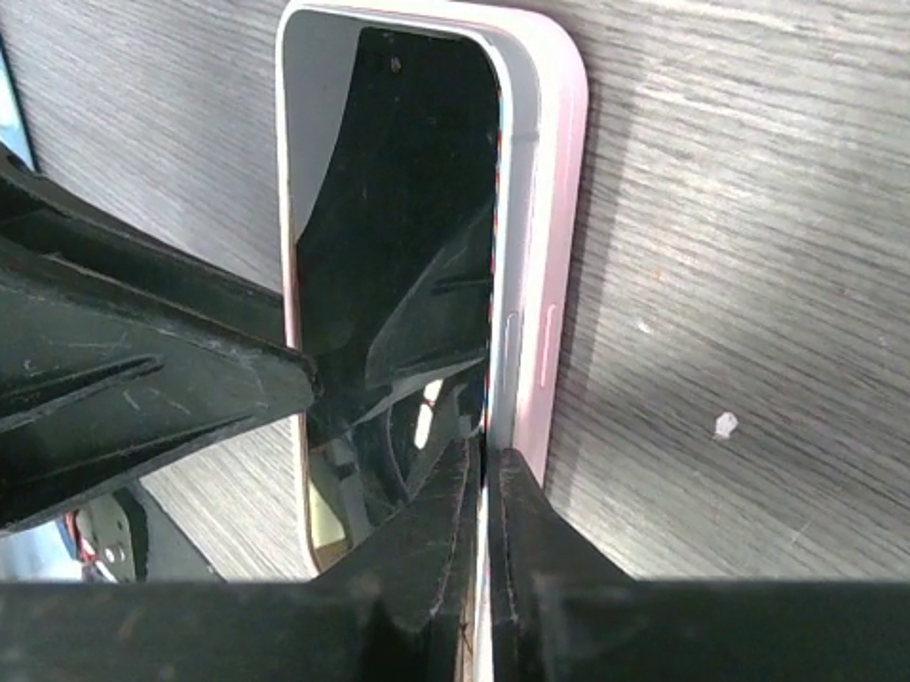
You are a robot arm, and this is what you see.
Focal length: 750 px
1. Sideways, where's the dark phone compared to the fingertips? (in centimetres) Roughly is fine. Say it as you would aloud.
Left by two centimetres
2. In the direction the gripper is pointing, how far off is the dark phone? (in centimetres) Roughly is fine. Say it as you would aloud.
Four centimetres
